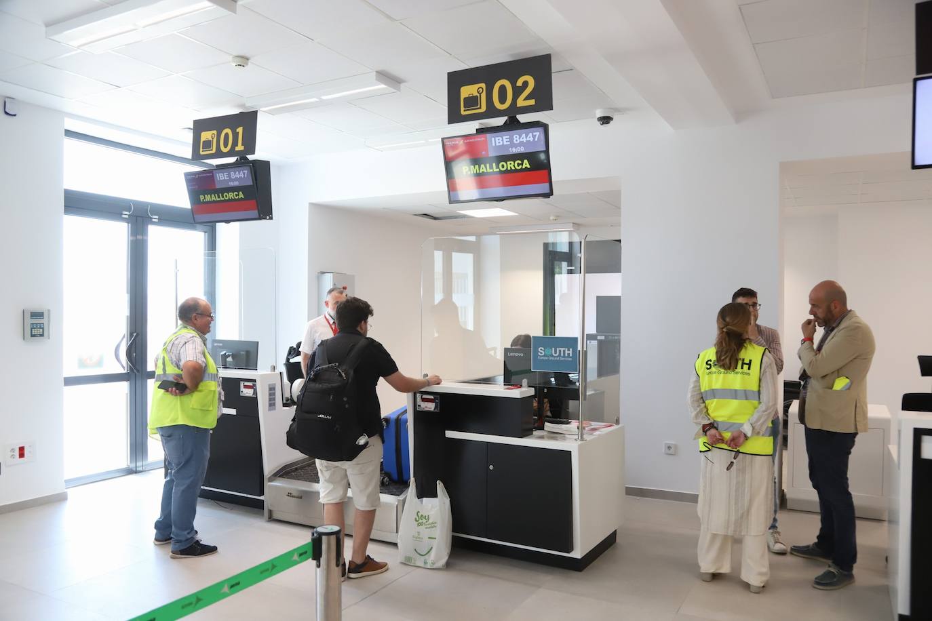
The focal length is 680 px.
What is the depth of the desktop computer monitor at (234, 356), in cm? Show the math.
Edges: (210, 352), (258, 355)
Actual size ≈ 39.1 cm
Apparent size = sqrt((258 - 210)^2 + (355 - 352)^2) = 48 px
Distance from the camera = focal length * actual size / apparent size = 680 * 39.1 / 48 = 553.9 cm
